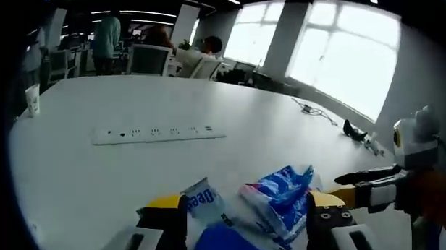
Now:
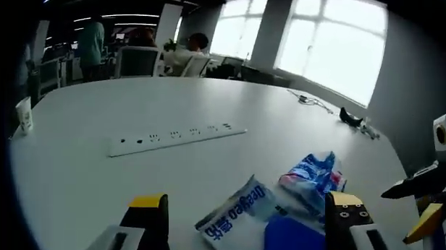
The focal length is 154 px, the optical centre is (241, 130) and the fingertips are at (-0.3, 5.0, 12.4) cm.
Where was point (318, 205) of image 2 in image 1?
[273, 222]
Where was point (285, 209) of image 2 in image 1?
[231, 220]
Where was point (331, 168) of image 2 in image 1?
[308, 184]
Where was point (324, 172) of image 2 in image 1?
[296, 187]
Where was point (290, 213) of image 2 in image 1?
[236, 225]
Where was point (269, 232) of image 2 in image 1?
[203, 239]
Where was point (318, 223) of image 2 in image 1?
[268, 242]
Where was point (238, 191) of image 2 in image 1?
[184, 190]
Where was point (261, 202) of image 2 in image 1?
[207, 207]
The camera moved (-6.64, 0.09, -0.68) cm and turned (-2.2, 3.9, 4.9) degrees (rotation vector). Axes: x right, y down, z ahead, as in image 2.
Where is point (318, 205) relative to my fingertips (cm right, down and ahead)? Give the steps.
Same point in image 1: (273, 222)
Lens distortion: too large to triangulate
Estimated depth ≈ 17.4 cm
Right of the camera ≈ 10.6 cm
Down from the camera ≈ 10.3 cm
From the fingertips = (right, down, depth) - fingertips = (10.6, 10.3, 17.4) - (-0.3, 5.0, 12.4) = (10.9, 5.3, 5.0) cm
Between the fingers? no
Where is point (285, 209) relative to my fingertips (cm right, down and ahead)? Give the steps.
Same point in image 1: (231, 220)
Lens distortion: too large to triangulate
Estimated depth ≈ 16.5 cm
Right of the camera ≈ 5.4 cm
Down from the camera ≈ 9.8 cm
From the fingertips = (right, down, depth) - fingertips = (5.4, 9.8, 16.5) - (-0.3, 5.0, 12.4) = (5.7, 4.8, 4.1) cm
Between the fingers? no
